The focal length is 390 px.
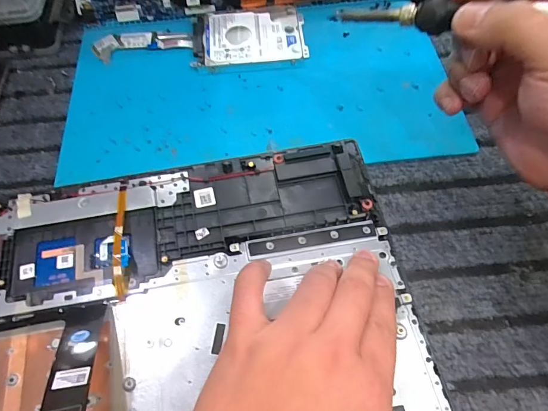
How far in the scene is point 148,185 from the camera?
12.15 inches

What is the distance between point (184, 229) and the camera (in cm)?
29.3

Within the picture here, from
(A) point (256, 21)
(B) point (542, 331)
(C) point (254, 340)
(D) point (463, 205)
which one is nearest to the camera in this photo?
(C) point (254, 340)

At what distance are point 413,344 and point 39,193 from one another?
0.992 feet

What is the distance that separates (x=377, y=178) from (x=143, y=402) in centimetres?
23.4

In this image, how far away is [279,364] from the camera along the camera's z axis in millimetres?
188

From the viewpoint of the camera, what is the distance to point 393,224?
30.2 cm

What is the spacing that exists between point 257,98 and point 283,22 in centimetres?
9.9

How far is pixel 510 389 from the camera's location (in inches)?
9.85

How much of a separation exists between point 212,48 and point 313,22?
10.9cm

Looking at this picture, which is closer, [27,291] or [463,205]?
[27,291]

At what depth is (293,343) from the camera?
0.196 metres

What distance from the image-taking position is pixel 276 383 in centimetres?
18.0

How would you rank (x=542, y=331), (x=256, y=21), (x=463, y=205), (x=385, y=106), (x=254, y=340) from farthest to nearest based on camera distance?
(x=256, y=21), (x=385, y=106), (x=463, y=205), (x=542, y=331), (x=254, y=340)

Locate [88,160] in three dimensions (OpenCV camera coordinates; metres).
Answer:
(-0.160, -0.039, 0.324)

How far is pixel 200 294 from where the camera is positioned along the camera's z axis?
0.885ft

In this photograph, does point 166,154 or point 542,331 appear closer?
point 542,331

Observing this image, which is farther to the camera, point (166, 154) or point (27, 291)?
point (166, 154)

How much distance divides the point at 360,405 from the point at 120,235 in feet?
0.634

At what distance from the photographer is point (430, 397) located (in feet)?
0.800

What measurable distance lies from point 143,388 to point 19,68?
35.1cm

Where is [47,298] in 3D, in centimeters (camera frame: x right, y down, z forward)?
(-16.2, 6.6, 26.8)

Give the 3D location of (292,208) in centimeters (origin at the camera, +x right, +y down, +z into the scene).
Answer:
(1.4, 0.2, 30.5)
